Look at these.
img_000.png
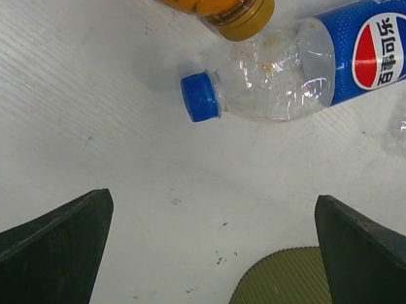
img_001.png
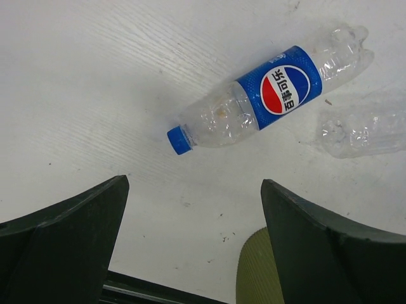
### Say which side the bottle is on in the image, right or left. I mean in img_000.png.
right

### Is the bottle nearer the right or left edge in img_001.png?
right

